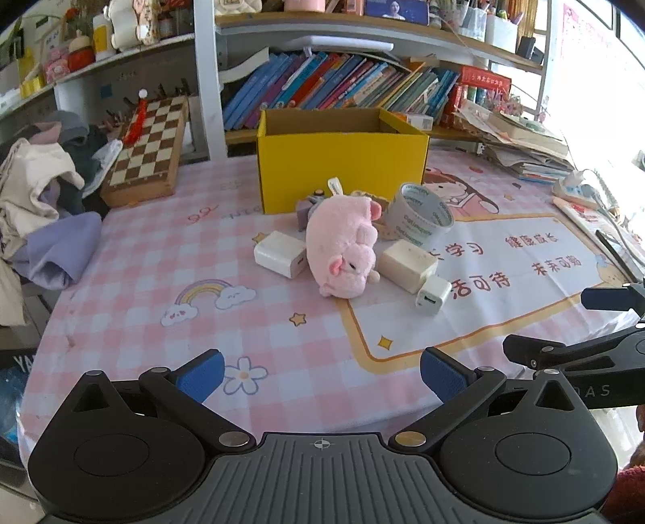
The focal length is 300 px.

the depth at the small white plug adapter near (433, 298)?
Approx. 27.7 centimeters.
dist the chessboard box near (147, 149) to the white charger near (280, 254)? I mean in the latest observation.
Approx. 39.6 centimeters.
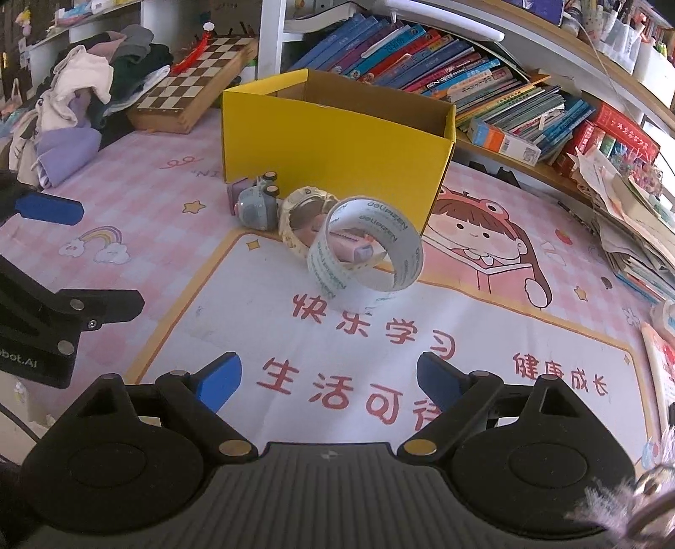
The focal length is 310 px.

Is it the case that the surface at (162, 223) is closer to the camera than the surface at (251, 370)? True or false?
False.
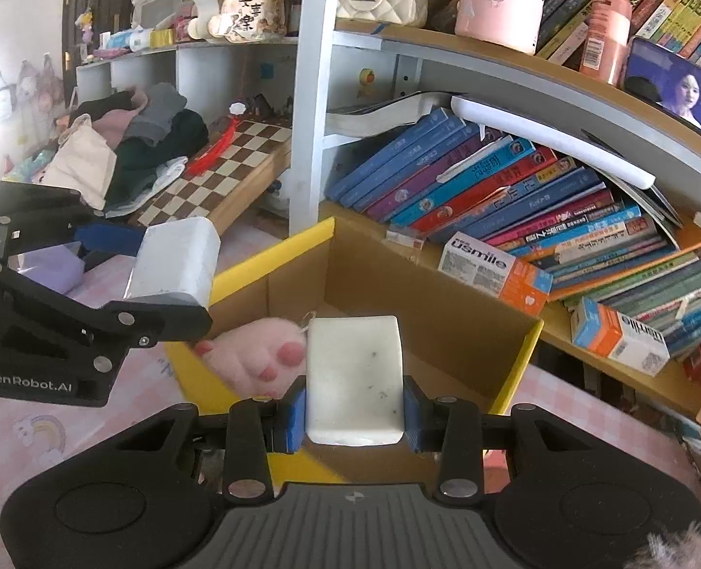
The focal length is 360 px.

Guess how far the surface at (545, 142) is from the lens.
Approx. 27.0 centimeters.
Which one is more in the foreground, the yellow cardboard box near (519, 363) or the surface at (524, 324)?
The yellow cardboard box near (519, 363).
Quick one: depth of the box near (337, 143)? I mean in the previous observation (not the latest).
Approx. 27.4 centimeters.
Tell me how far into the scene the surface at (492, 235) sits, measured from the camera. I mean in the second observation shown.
Approx. 35.9 centimeters.
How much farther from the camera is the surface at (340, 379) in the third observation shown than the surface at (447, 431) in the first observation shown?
7.1 centimeters.
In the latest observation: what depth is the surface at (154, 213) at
Approx. 47.5 centimeters.
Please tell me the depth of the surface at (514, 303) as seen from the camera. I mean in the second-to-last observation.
Approx. 28.1 centimeters.
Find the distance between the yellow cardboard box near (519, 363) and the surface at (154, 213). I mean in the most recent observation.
Approx. 50.5 centimeters.
